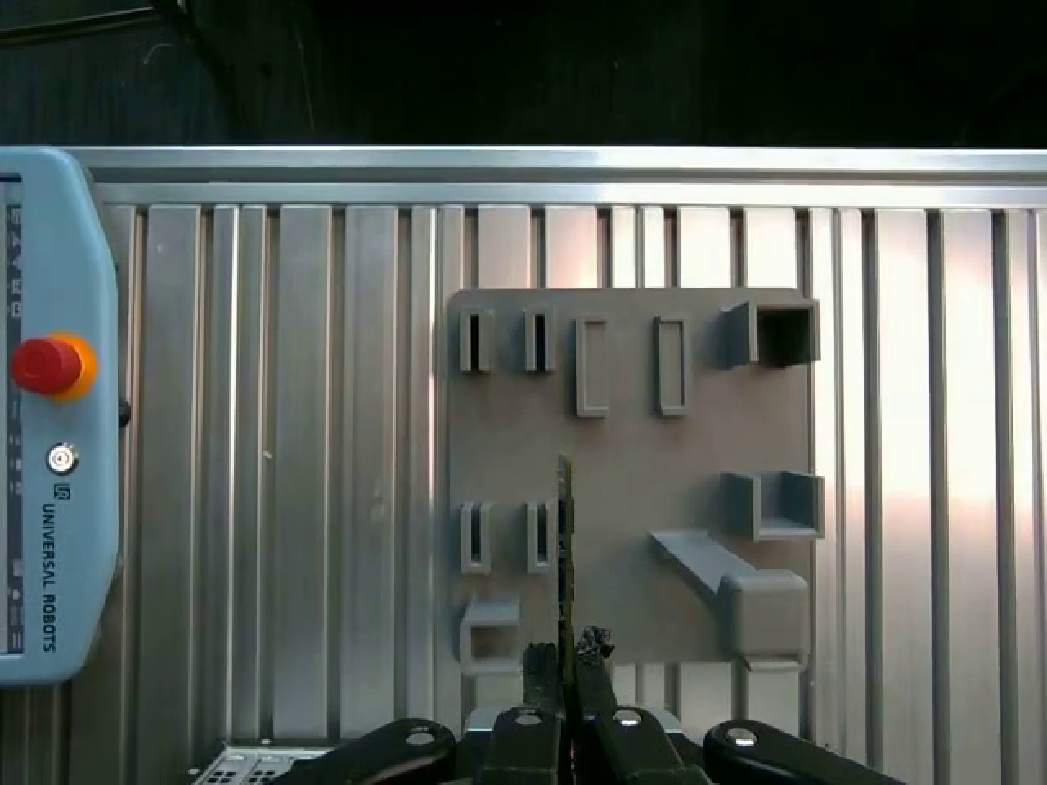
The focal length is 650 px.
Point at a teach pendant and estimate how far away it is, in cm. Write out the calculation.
Location: (49, 411)
Endpoints: (60, 151), (60, 681)
Span in the image = 681 - 151 = 530 px
Physical span ≈ 28.7 cm
Depth = focal length · physical span / span in the image = 650 · 28.7 / 530 = 35.2 cm
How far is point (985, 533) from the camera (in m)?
0.38
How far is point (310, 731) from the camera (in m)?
0.38
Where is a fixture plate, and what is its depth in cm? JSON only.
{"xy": [630, 493], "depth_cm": 37.5}
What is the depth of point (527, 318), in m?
0.35
